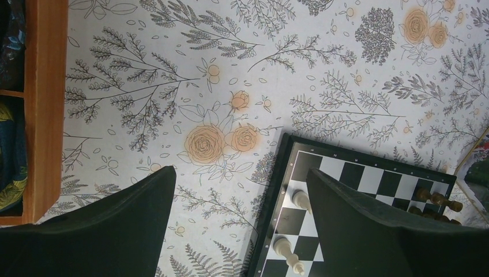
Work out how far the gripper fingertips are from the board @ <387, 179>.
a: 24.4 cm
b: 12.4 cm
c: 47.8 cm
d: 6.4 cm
a
